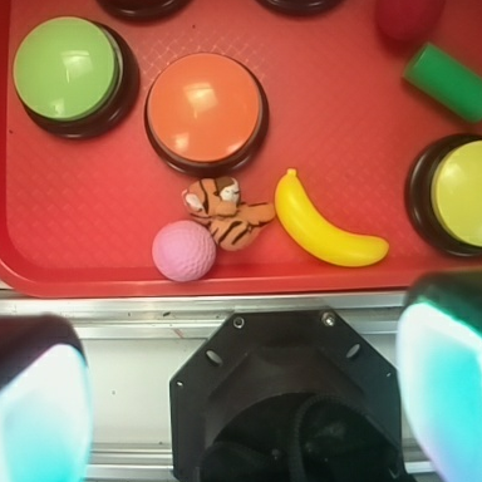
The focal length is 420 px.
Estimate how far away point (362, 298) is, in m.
0.29
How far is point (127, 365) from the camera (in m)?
0.29
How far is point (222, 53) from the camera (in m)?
0.30
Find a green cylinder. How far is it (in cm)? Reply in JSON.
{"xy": [434, 72], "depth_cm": 28.0}
